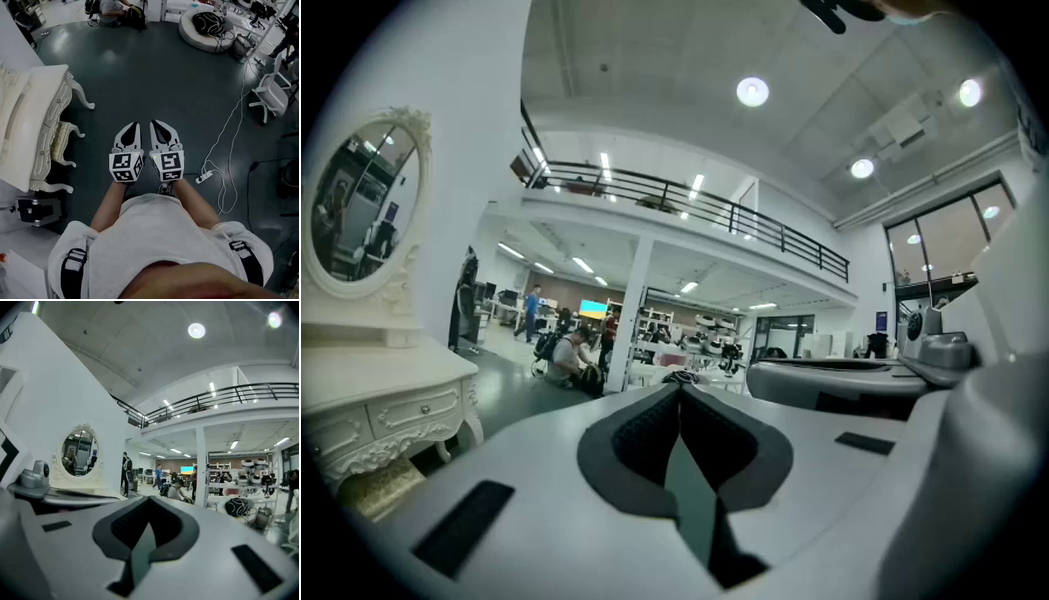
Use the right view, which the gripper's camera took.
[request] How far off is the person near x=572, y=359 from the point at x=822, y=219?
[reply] Around 6.71 metres, point to point.
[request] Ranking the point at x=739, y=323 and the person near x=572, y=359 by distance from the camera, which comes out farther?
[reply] Looks like the point at x=739, y=323.
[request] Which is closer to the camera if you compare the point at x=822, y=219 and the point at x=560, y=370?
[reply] The point at x=560, y=370 is nearer the lens.
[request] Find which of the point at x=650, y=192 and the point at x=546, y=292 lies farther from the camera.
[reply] The point at x=546, y=292.
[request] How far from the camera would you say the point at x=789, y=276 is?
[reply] Around 3.17 metres.
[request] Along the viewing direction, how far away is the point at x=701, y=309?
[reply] The point at x=701, y=309 sits about 5.54 metres away.
